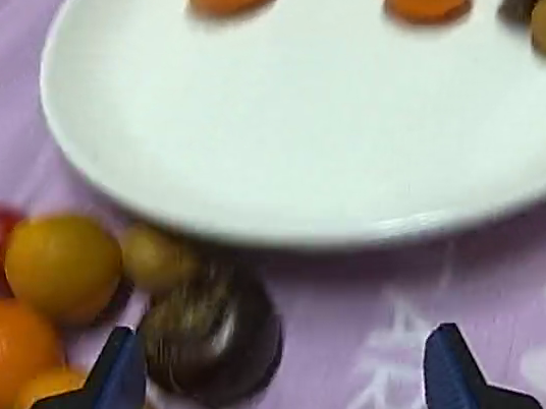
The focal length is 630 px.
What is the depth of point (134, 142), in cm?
22.7
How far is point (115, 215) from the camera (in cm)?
22.1
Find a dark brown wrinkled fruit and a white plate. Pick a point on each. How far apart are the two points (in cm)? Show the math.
Dark brown wrinkled fruit: pixel (209, 336), depth ≈ 15.7 cm
White plate: pixel (311, 120), depth ≈ 22.4 cm
Offset in the image plane ≈ 6.8 cm
Depth offset = 22.4 - 15.7 = 6.7 cm
Total distance = √(offset in the image plane² + depth offset²) = √(6.8² + 6.7²) = 9.5 cm
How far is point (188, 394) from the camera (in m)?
0.158
